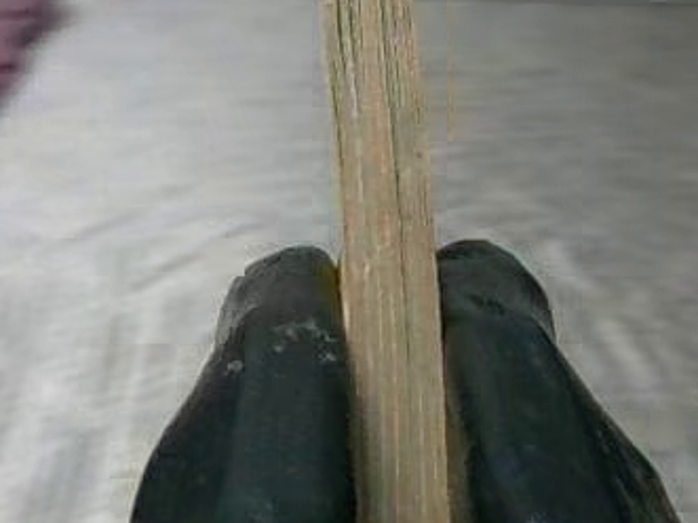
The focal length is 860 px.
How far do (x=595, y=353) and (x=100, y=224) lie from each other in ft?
1.426

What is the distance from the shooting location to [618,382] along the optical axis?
2.091 ft

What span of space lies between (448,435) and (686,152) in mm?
962

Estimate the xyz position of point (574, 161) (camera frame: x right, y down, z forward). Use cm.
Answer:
(23.7, -10.6, 91.6)

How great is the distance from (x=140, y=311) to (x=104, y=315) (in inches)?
1.08

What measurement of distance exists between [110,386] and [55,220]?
22.9 centimetres

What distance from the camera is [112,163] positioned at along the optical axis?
851 mm

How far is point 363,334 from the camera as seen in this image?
0.241 ft

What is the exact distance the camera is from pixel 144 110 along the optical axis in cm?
94.8

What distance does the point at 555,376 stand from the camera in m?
0.070

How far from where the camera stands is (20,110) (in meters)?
0.932

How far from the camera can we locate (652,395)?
0.628 metres

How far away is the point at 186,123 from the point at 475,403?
89.8 cm

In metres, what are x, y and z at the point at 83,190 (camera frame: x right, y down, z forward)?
(-0.254, -0.067, 0.808)

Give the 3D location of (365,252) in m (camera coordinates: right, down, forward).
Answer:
(0.001, -0.001, 0.076)

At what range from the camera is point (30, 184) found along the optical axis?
0.814m

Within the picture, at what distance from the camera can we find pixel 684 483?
1.844ft
